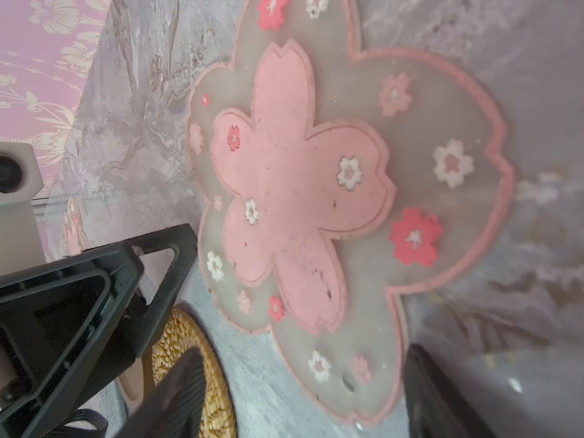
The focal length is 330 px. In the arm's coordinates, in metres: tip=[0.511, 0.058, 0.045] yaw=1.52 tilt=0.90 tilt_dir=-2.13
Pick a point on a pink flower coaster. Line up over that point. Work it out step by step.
Pink flower coaster: at (311, 184)
Where the gripper would land: (353, 331)
Offset right in the image ≈ -0.017 m
Offset up in the image ≈ 0.045 m
Image right, in the arm's axes = (cos(yaw), sin(yaw)) = (cos(1.52), sin(1.52)) = (0.051, 0.999)
Image up, in the arm's axes = (-sin(yaw), cos(yaw)) = (-0.999, 0.051)
Move = offset right × image right + offset up × image up = -0.017 × (0.051, 0.999) + 0.045 × (-0.999, 0.051) = (-0.046, -0.015) m
Goal = tip + move = (0.511, 0.058) + (-0.046, -0.015) = (0.465, 0.043) m
Length of the move = √((-0.046)² + (-0.015)²) = 0.048 m
Lined up before moving (within 0.02 m)? 0.048 ≥ 0.02, so no
